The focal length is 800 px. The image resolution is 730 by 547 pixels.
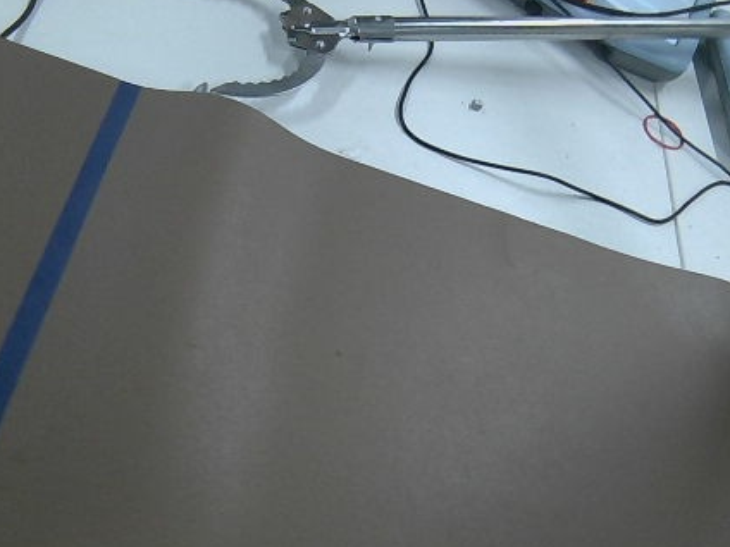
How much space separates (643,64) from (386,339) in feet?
1.70

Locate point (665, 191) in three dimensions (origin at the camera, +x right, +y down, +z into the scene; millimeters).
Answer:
(253, -69, 675)

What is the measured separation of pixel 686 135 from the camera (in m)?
0.74

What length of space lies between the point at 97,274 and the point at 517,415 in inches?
7.45

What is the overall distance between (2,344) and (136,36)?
328 millimetres

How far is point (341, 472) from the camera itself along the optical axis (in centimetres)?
31.0

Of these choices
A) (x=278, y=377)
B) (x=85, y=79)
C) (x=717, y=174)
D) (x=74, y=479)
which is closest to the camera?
(x=74, y=479)

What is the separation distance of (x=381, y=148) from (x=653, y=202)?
0.24 m

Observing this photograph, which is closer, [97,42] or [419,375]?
[419,375]

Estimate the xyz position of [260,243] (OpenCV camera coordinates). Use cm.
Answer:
(-4.7, -1.3, 36.1)

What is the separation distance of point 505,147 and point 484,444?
34.7 centimetres

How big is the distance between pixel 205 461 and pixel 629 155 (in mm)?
514

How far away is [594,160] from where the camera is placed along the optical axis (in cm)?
66.6

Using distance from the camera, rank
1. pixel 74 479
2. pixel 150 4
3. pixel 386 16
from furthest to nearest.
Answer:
pixel 386 16 > pixel 150 4 > pixel 74 479

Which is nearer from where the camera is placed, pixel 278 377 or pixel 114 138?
pixel 278 377

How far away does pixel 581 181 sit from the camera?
0.64 metres

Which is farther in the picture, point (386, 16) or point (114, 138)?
point (386, 16)

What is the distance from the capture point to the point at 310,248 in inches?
14.52

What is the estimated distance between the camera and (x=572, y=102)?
2.309 ft

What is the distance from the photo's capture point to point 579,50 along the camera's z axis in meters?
0.76

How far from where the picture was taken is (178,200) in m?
0.36

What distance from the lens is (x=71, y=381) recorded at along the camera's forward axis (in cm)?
29.5

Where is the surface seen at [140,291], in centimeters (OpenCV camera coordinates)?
(-9.1, 0.7, 32.6)
